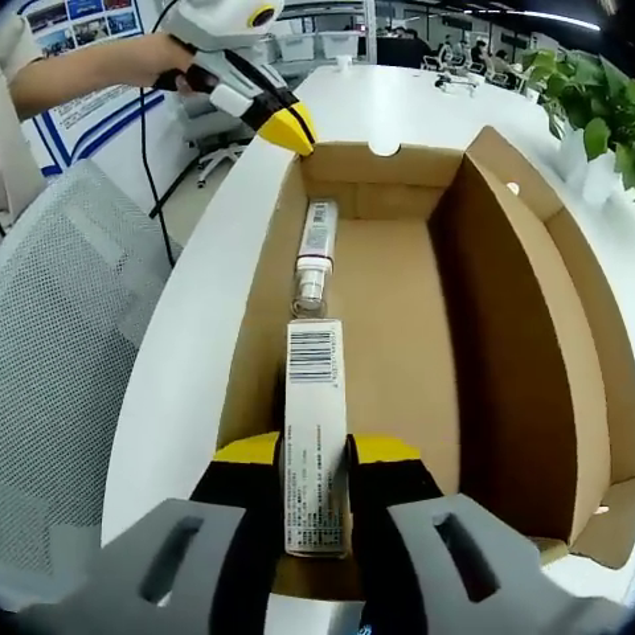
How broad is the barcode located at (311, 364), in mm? Just about 22 millimeters.
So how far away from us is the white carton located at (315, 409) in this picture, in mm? The white carton located at (315, 409) sits about 118 millimeters away.
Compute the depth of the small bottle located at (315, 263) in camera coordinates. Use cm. 21.2 centimeters or so.
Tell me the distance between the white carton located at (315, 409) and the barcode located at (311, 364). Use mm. Approximately 22 millimeters.
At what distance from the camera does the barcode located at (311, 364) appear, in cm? It's roughly 13.1 centimeters from the lens.
